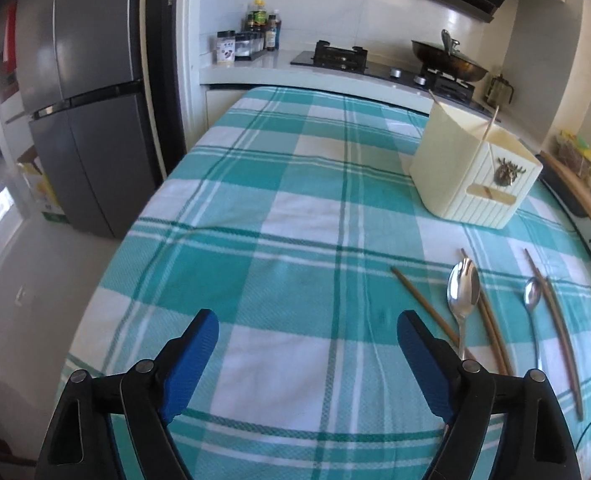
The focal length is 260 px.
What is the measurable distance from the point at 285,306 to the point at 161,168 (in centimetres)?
78.1

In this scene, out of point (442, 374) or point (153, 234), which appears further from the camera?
point (153, 234)

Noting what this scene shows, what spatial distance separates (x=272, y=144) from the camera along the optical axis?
15.28 inches

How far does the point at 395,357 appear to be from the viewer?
182 millimetres

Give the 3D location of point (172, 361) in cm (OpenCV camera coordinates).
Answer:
(-4.2, 4.1, 7.3)

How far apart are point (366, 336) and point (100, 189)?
3.823 ft

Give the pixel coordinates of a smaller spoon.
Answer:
(532,298)

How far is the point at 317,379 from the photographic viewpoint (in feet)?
0.552

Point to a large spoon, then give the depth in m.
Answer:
(462,298), 0.209 m

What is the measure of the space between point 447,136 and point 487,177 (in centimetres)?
7.1

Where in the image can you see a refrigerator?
(95,105)

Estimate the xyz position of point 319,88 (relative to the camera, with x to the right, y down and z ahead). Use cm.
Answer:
(6.1, -40.3, 60.4)

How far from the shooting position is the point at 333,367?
17.5cm

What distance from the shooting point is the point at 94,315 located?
0.177 meters

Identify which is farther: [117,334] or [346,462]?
[117,334]

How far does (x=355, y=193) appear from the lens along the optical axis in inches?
12.49

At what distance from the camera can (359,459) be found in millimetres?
126

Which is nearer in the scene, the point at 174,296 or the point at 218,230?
the point at 174,296

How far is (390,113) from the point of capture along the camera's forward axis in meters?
0.560

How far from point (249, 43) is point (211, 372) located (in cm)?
86.1
